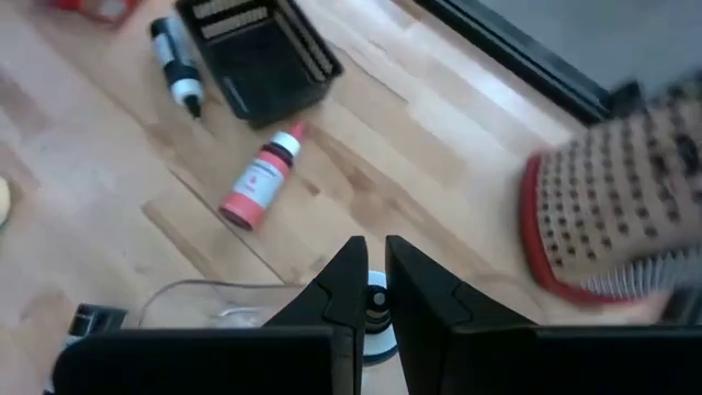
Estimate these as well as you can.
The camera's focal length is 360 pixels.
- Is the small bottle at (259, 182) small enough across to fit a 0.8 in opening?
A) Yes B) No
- B
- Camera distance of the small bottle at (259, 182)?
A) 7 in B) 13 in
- B
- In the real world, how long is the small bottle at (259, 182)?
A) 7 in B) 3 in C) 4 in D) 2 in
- C
